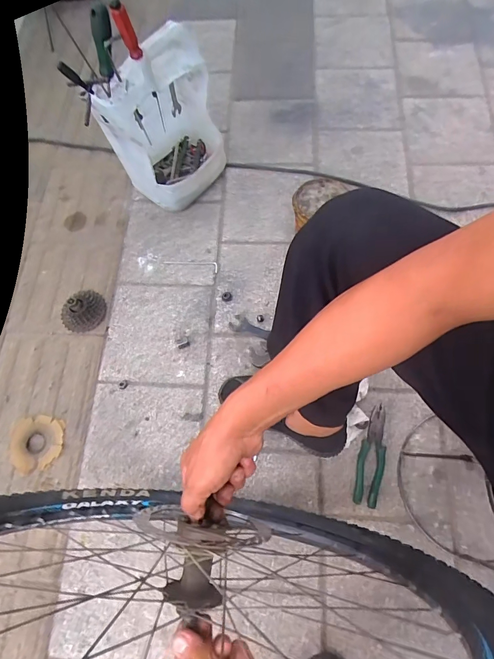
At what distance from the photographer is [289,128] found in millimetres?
1003

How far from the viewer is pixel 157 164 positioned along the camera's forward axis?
3.157 feet

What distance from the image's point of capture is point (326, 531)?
60.6cm

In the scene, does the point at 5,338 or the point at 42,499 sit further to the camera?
the point at 5,338

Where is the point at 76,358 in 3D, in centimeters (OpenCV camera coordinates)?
(-38.5, 6.5, 82.7)

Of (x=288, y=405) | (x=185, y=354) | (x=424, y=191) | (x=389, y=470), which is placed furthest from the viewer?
(x=424, y=191)

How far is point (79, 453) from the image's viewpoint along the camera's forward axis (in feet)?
2.522

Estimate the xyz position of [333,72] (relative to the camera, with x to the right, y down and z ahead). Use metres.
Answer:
(0.254, -0.750, 1.068)

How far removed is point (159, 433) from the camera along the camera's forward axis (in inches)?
30.51

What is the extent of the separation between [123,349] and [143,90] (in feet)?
1.696

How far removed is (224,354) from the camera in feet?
2.719

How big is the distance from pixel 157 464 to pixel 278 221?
2.063ft

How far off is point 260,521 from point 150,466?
255 millimetres

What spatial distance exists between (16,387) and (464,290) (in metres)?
0.878

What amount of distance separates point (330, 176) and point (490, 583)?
94.8 cm

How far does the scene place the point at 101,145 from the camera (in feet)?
3.195

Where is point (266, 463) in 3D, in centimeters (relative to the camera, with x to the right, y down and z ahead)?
(3.9, 27.7, 75.4)

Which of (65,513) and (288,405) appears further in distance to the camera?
(65,513)

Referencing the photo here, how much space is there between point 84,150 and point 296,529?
1054mm

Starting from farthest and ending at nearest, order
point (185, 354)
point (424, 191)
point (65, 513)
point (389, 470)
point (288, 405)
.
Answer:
1. point (424, 191)
2. point (185, 354)
3. point (389, 470)
4. point (65, 513)
5. point (288, 405)

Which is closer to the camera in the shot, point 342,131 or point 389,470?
point 389,470

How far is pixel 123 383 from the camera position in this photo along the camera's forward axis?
0.807m

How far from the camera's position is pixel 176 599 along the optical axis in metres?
0.381
